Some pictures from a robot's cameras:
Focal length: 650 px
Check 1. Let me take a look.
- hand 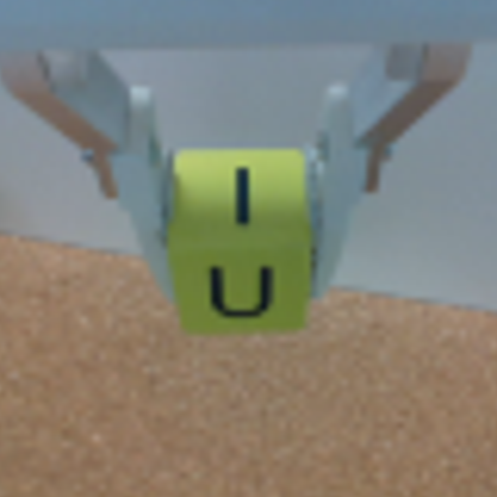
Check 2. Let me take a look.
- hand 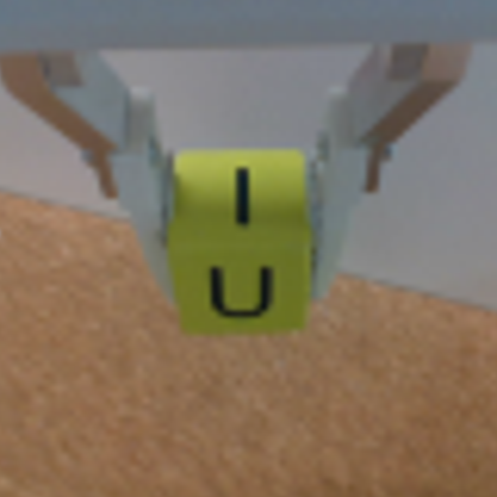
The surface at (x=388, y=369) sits 37.4 cm from the camera.
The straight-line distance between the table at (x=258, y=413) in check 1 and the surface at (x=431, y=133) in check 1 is 21.2 cm.
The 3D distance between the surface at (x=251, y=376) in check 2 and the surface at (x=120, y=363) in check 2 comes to 7.1 cm.
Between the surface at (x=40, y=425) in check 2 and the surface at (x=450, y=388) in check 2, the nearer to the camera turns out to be the surface at (x=40, y=425) in check 2.
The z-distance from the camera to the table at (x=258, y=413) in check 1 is 41.2 cm.
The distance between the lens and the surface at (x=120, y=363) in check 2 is 35.2 cm.
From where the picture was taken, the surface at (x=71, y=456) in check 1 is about 38.3 cm away.
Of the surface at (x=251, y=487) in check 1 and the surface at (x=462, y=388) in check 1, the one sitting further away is the surface at (x=462, y=388) in check 1.
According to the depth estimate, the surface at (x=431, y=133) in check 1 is 42.3 cm from the camera.
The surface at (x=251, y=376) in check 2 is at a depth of 35.8 cm.
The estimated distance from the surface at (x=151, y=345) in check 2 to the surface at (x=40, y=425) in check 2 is 7.2 cm.
